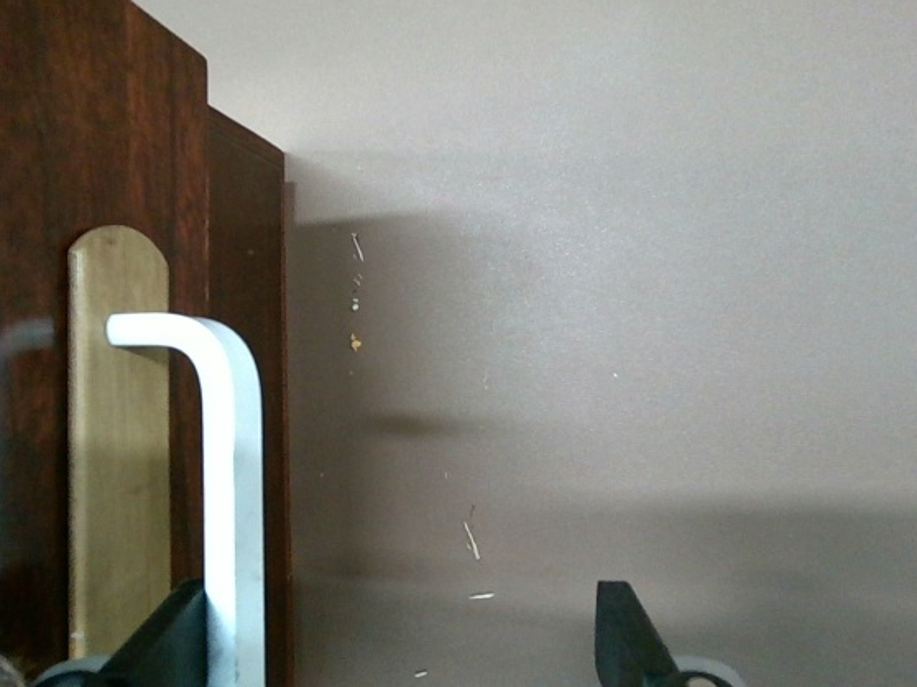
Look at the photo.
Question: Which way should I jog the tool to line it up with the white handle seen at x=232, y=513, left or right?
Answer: left

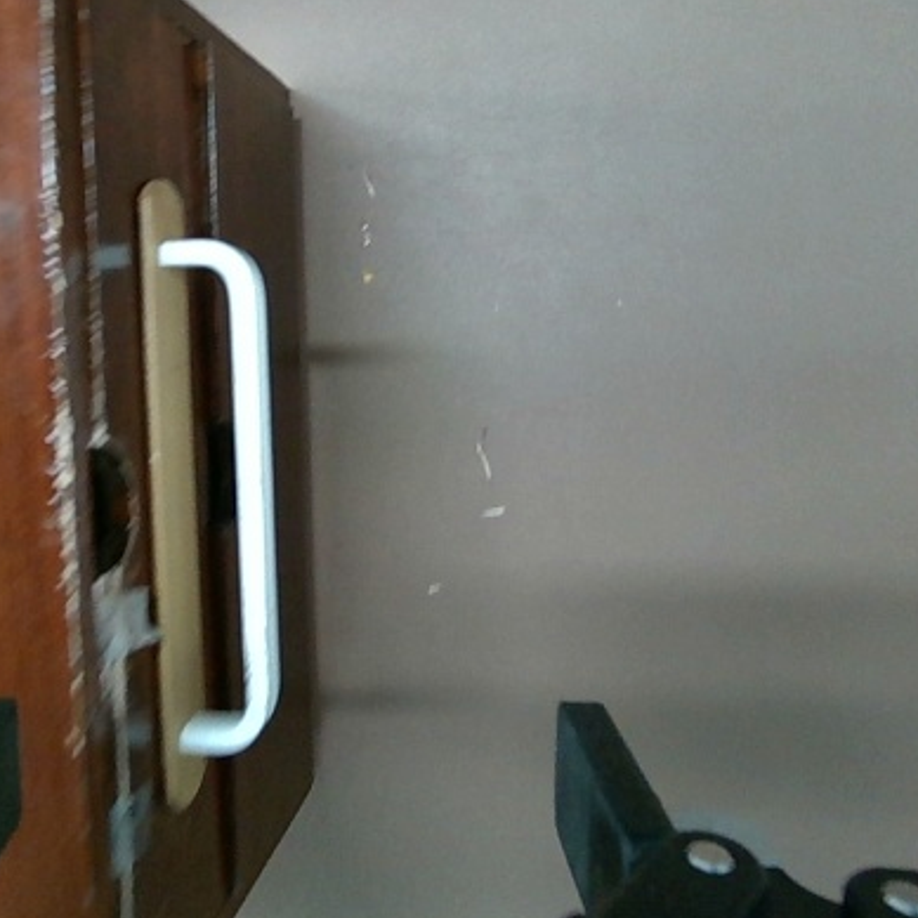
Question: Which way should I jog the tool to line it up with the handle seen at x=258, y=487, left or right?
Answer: left

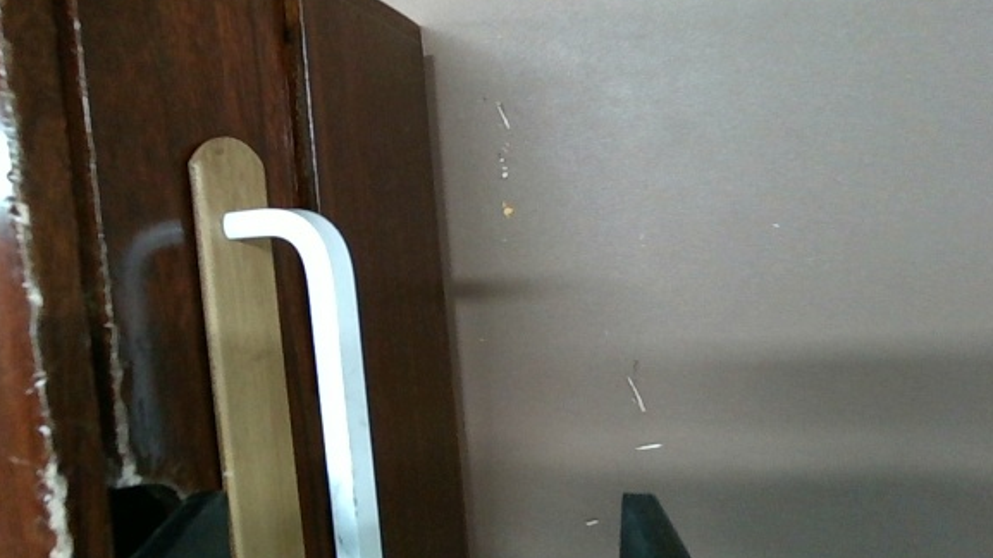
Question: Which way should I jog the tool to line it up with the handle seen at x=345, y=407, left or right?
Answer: left

